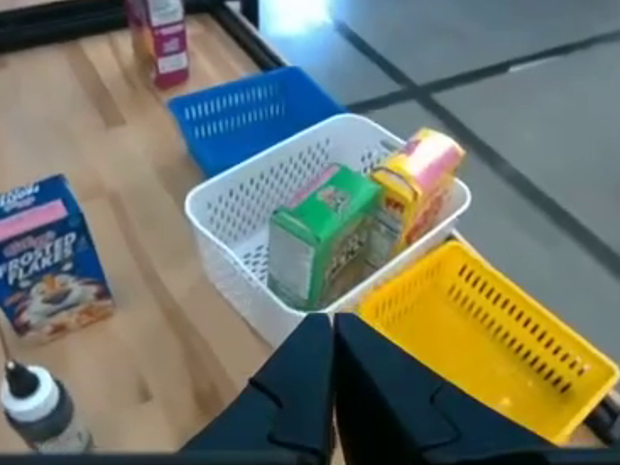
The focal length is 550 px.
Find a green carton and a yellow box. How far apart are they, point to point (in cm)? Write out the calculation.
Green carton: at (318, 229), depth ≈ 34.2 cm
Yellow box: at (416, 173), depth ≈ 37.7 cm
Difference across the image ≈ 8.0 cm
Depth difference = 37.7 - 34.2 = 3.5 cm
Total distance = √(difference across the image² + depth difference²) = √(8.0² + 3.5²) = 8.7 cm
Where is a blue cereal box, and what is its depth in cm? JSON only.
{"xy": [26, 235], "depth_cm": 34.4}
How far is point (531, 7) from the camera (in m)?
2.63
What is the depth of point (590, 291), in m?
1.53
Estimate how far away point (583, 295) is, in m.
1.51
